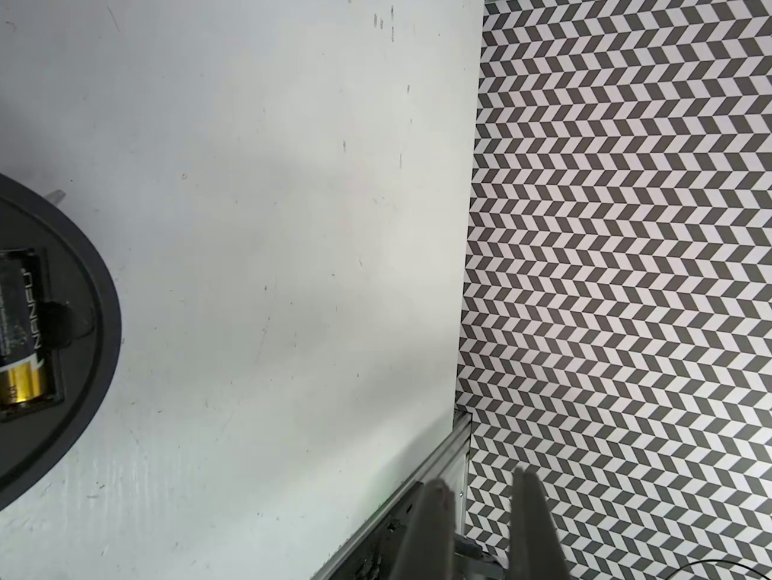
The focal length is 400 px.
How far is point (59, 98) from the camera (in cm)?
18.8
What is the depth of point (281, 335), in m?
0.34
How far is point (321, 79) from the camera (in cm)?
35.3
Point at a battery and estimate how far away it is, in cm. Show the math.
Position in the image: (22, 373)
Endpoints: (7, 250), (26, 404)
Size in pixels = sqrt((26 - 7)^2 + (404 - 250)^2) = 155 px
Physical size ≈ 5.3 cm
Depth = focal length * physical size / size in pixels = 400 * 5.3 / 155 = 13.7 cm
